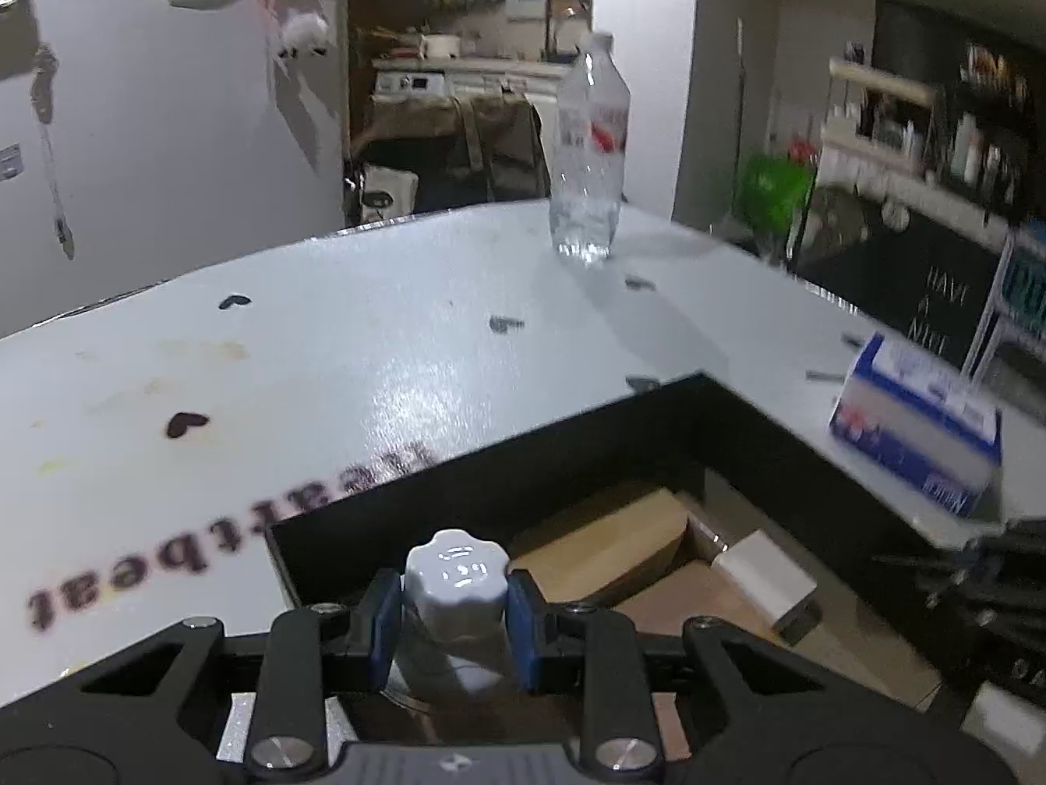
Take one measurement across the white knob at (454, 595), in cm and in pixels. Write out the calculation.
True size ~ 2.8 cm
Edges: (452, 641), (458, 530)
Size in the image = sqrt((458 - 452)**2 + (641 - 530)**2) = 111 px
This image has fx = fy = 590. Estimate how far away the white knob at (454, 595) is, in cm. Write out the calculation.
Distance from the camera = focal length * true size / size in the image = 590 * 2.8 / 111 = 14.9 cm
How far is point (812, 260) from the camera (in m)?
1.391
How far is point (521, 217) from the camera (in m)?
0.630
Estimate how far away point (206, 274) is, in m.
0.501
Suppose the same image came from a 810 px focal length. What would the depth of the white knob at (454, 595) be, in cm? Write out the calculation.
Distance from the camera = focal length * true size / size in the image = 810 * 2.8 / 111 = 20.4 cm
